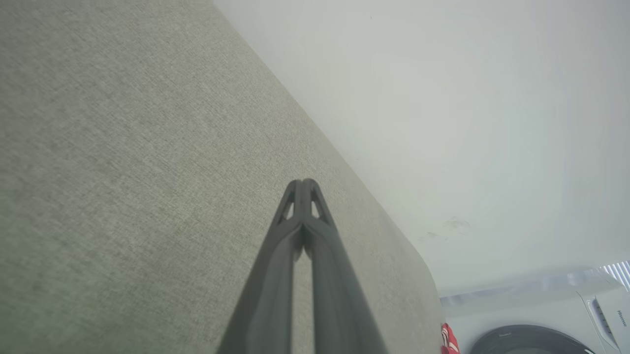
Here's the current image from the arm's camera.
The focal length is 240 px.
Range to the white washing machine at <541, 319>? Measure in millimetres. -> Approximately 838 millimetres.
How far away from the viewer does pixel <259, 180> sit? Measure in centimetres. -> About 24.4 centimetres from the camera.
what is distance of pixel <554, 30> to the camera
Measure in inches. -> It's roughly 18.5 inches from the lens.
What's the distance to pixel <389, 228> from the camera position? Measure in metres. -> About 0.510 metres from the camera.
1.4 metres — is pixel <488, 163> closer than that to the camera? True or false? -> true
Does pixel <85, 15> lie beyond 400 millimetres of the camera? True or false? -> false
